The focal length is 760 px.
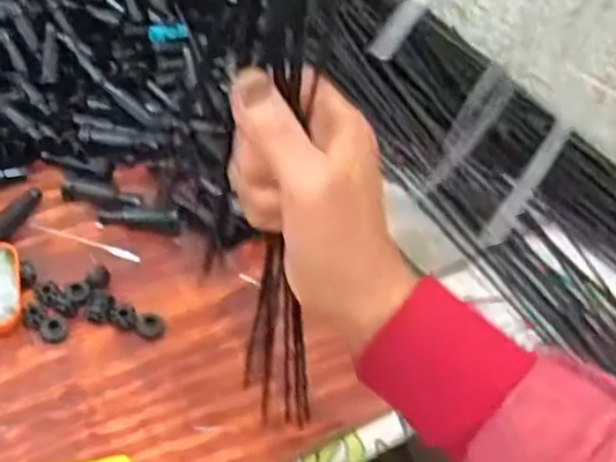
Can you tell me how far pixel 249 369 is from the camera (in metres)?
0.523

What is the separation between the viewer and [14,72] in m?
0.669

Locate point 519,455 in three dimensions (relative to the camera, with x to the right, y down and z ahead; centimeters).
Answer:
(8.4, 9.6, 36.2)

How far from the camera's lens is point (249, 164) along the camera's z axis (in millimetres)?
378

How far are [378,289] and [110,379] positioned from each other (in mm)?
230

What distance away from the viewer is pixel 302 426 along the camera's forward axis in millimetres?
510

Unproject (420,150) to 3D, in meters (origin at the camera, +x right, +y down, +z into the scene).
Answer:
(0.086, -0.068, 0.694)

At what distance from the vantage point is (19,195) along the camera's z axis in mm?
608

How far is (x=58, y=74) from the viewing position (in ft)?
2.228

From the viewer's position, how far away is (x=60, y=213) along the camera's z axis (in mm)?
601

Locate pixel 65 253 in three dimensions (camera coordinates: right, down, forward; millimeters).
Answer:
(-190, 18, 572)

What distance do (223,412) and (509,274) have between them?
252mm

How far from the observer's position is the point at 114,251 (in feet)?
1.913

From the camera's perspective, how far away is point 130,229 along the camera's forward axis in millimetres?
607

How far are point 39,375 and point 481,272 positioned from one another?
0.344 m
